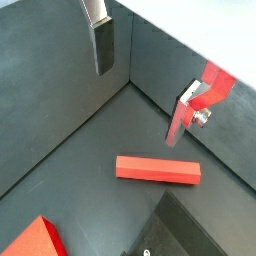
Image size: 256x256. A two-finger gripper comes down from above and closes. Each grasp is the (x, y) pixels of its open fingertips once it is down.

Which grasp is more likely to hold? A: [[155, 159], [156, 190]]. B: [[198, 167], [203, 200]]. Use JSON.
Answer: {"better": "A", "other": "off_balance"}

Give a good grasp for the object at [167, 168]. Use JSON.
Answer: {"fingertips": [[146, 191], [148, 156]]}

